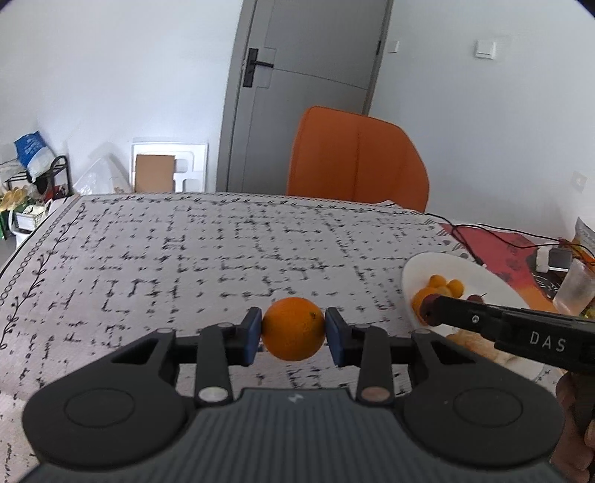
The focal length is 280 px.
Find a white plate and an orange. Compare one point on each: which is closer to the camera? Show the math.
White plate: at (478, 281), depth: about 31.3 cm
Orange: at (292, 322), depth: about 13.2 cm
Comparison: 13.2 < 31.3
Closer to the camera: orange
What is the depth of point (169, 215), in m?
0.355
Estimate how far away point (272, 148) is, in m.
1.584
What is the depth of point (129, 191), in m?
1.334
